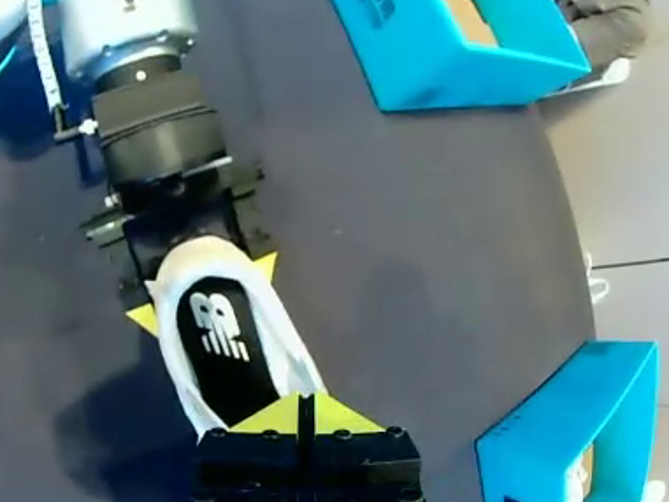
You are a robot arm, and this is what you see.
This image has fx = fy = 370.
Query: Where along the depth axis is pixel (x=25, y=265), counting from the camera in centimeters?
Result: 23.5
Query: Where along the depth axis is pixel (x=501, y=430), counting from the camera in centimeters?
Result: 39.3
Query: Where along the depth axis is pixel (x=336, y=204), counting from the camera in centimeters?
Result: 35.6
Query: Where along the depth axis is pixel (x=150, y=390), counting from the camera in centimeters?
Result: 26.7
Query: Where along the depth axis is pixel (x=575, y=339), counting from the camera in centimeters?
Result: 50.0
